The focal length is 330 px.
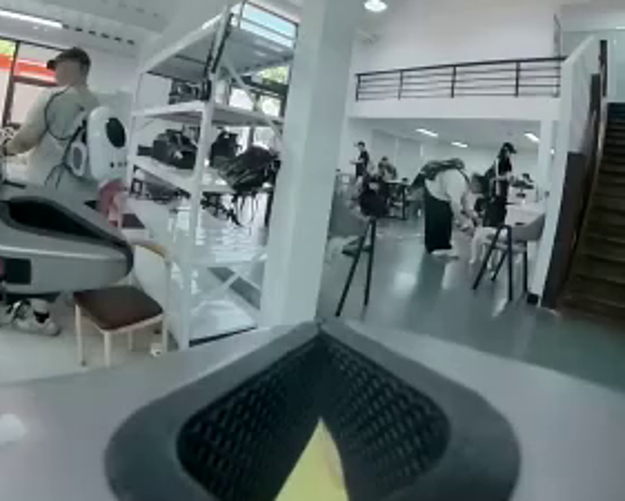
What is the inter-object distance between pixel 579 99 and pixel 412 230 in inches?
123.62

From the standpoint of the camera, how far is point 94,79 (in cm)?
461.8

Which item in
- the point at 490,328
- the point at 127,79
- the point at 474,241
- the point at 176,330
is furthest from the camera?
the point at 127,79

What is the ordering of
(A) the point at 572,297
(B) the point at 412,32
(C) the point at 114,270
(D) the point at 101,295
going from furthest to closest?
(B) the point at 412,32
(A) the point at 572,297
(D) the point at 101,295
(C) the point at 114,270

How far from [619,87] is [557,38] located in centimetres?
160.3

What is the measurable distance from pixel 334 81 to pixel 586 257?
2.823 metres

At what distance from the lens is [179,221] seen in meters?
2.373

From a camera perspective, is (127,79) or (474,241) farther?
(127,79)

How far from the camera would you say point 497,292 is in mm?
2835

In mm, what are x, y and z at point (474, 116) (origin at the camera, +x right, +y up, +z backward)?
(3338, 2580, -6018)

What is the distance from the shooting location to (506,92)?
559.2 centimetres

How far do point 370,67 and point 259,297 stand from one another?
7.407m

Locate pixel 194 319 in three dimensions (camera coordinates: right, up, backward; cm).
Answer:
(-70.8, -43.5, -205.1)

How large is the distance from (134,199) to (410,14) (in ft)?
25.043

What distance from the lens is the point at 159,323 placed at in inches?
81.01

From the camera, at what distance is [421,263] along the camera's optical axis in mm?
3500

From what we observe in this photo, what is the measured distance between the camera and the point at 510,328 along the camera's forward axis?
2.162 metres

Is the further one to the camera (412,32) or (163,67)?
(412,32)

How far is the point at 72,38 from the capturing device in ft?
13.774

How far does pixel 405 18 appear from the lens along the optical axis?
6724 millimetres

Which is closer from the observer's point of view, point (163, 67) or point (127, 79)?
point (163, 67)

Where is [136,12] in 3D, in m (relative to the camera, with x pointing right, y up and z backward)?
(-2.347, 2.918, -3.324)

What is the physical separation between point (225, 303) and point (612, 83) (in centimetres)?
741.1
